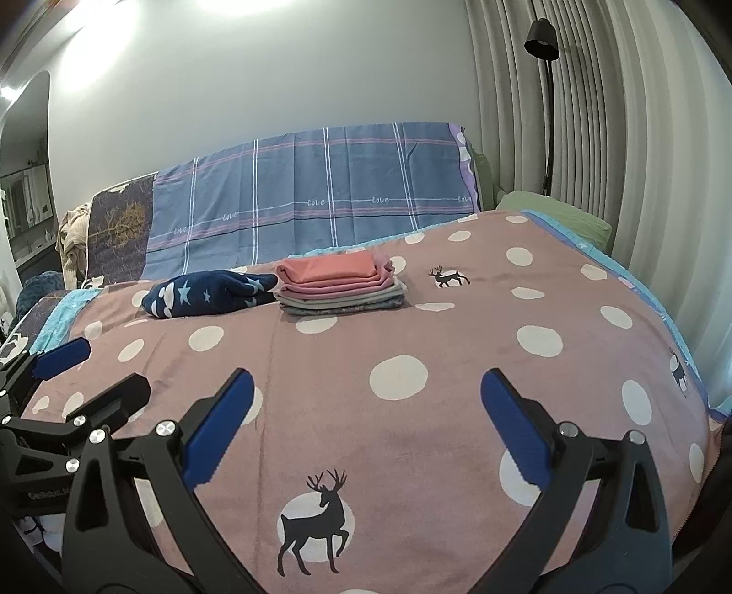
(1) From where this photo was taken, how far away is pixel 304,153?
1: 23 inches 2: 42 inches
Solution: 2
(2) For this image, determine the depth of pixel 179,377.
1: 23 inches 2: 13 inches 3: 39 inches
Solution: 2
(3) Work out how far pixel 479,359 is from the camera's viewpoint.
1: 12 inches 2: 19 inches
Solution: 1
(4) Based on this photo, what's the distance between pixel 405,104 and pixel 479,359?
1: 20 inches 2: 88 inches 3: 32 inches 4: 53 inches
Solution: 4
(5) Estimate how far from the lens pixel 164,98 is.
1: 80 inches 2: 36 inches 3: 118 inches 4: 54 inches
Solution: 2
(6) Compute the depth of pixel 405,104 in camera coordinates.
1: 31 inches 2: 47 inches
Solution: 2
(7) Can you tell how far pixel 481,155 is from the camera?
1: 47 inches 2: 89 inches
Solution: 1
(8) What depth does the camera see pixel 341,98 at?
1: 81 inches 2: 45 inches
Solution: 2
